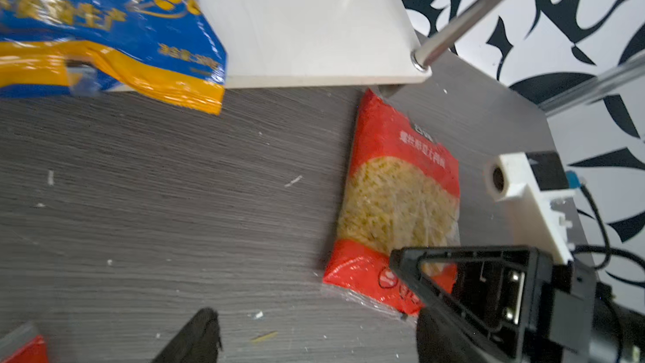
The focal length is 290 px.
Along the camera's depth axis, the blue-orange short-pasta bag near x=39, y=2 relative to the red bag near x=399, y=211 is closer.
If the robot picked up the blue-orange short-pasta bag near x=39, y=2, it would carry it to the red bag near x=399, y=211 by moving it to the right in the frame.
The vertical direction in the image that takes the gripper toward the blue-orange short-pasta bag near x=39, y=2 is up.
In this shot, the vertical image direction of the red bag near x=399, y=211 with respect to the blue-orange short-pasta bag near x=39, y=2 is down.
